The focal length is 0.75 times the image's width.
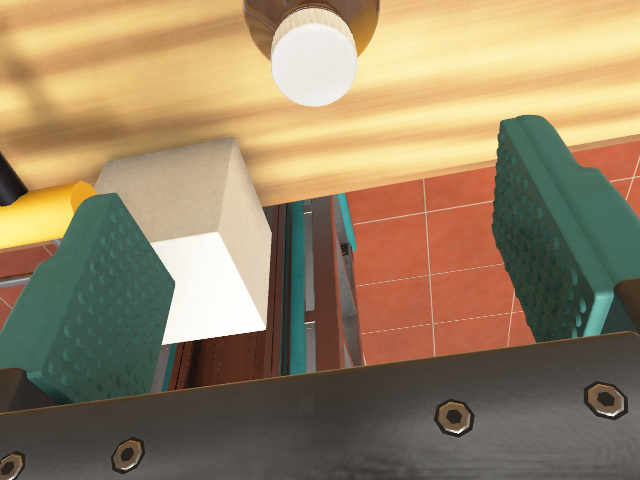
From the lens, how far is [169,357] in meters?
0.765

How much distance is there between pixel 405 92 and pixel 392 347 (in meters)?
1.737

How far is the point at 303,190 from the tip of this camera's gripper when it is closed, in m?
0.333

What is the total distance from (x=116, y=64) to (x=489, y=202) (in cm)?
128.3

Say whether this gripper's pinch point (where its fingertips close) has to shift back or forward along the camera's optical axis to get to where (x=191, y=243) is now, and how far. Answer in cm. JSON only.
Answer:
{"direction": "forward", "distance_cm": 20.7}

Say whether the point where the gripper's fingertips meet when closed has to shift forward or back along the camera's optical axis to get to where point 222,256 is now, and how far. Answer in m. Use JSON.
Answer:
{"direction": "forward", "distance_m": 0.217}

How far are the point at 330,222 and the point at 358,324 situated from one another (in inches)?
14.04

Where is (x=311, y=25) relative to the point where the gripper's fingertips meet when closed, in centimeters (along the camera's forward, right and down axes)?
(4.5, -0.2, -7.1)

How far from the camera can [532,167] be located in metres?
0.098

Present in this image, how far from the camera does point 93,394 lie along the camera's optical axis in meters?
0.100

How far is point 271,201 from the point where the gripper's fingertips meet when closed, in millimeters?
343

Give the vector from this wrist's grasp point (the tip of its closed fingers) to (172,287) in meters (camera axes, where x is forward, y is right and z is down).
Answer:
(0.016, -0.043, 0.022)

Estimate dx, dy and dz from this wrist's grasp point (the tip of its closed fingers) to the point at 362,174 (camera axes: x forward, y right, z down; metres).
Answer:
(0.319, 0.041, -0.053)

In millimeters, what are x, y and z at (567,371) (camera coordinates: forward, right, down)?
(61, 31, 17)

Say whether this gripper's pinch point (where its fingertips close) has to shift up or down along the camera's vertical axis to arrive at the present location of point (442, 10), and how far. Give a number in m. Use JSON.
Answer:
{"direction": "up", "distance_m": 0.157}

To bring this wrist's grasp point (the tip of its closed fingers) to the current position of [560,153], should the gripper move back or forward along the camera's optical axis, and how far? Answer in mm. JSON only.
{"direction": "back", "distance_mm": 32}

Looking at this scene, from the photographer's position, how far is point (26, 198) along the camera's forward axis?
1.002 ft

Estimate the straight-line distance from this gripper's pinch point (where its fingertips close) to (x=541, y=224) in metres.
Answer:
0.058

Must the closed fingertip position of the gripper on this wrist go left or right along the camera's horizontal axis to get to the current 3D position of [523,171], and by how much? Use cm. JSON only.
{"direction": "right", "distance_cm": 4.4}

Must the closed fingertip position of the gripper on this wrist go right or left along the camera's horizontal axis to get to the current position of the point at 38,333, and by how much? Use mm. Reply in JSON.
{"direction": "left", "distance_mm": 53}
